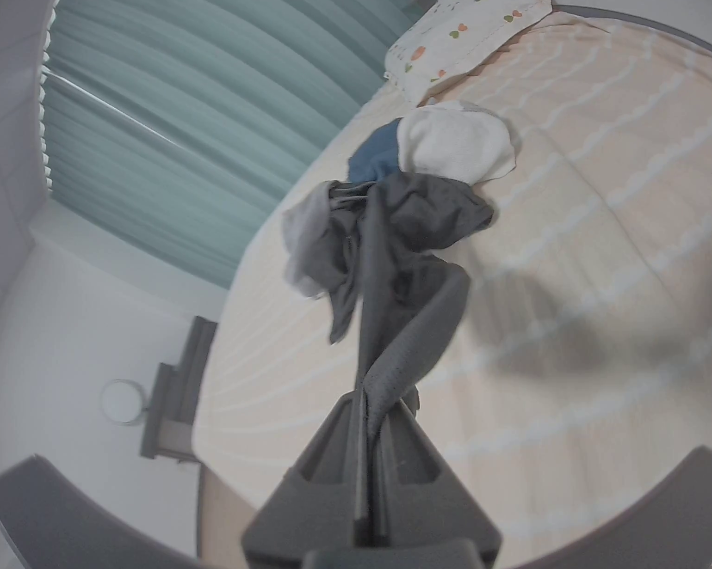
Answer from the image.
Operator: Please tell me the depth of the spot at pixel x=496, y=330 as seen from the camera. (in inches)
Robot: 8.1
Operator: What distance is there between the spot at pixel x=413, y=80 and the spot at pixel x=275, y=170? (in inches)
Robot: 54.6
Operator: So which is further, the spot at pixel x=367, y=84 or the spot at pixel x=422, y=119?
Robot: spot at pixel x=367, y=84
Operator: Where along the depth axis is the spot at pixel x=413, y=80, counting from the camera? (in inches)
Robot: 17.0
Operator: Between the spot at pixel x=496, y=330 and the spot at pixel x=422, y=119, what's the distance? (in inches)
Robot: 10.4
Operator: Which is farther from the spot the photo was taken from, the spot at pixel x=275, y=170 or the spot at pixel x=492, y=247?
Robot: spot at pixel x=275, y=170
